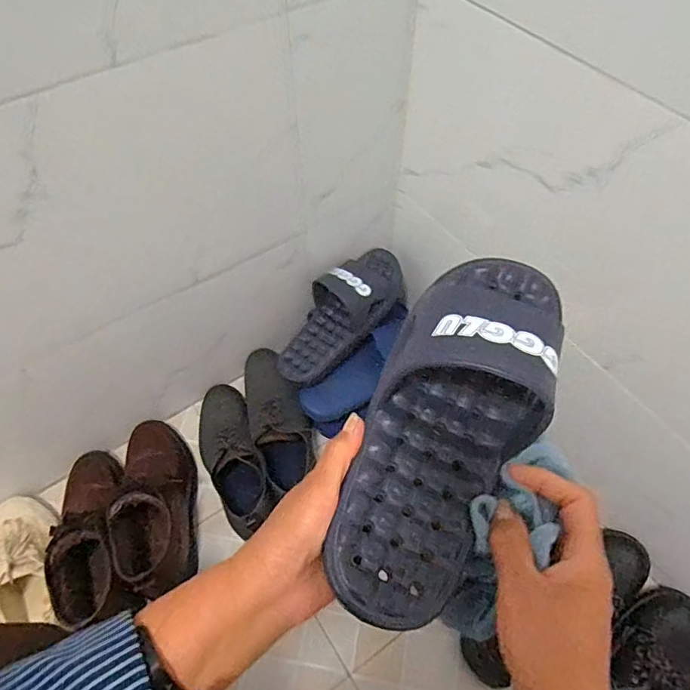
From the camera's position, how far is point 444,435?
356 mm

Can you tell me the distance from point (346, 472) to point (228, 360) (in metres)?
0.599

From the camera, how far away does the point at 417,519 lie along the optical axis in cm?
33.0

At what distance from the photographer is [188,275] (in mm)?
709

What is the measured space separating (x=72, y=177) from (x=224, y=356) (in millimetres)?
410

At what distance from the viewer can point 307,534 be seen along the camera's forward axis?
309mm

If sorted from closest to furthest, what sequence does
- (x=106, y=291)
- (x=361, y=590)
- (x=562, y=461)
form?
(x=361, y=590) → (x=562, y=461) → (x=106, y=291)

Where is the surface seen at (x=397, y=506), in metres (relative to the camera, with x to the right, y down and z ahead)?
(0.034, 0.104, 0.331)

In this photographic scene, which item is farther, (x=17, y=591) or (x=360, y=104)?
(x=17, y=591)

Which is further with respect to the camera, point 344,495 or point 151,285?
point 151,285

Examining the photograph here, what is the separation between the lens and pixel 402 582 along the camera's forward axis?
1.018 feet

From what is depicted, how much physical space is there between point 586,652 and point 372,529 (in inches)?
5.08

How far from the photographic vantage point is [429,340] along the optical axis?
1.102 ft

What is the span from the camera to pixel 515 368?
1.037ft

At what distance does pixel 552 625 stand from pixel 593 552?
4.8cm

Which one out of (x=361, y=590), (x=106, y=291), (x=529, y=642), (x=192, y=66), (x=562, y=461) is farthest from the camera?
(x=106, y=291)

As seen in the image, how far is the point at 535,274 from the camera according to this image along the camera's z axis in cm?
39.9

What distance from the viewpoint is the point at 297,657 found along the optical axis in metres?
0.709

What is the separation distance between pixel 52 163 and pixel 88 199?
59 mm

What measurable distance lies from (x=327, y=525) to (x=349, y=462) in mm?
41

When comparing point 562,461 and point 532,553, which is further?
point 562,461

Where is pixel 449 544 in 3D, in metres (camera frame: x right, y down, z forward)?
(0.065, 0.125, 0.321)

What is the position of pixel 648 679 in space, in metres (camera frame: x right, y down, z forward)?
(0.362, 0.398, 0.611)
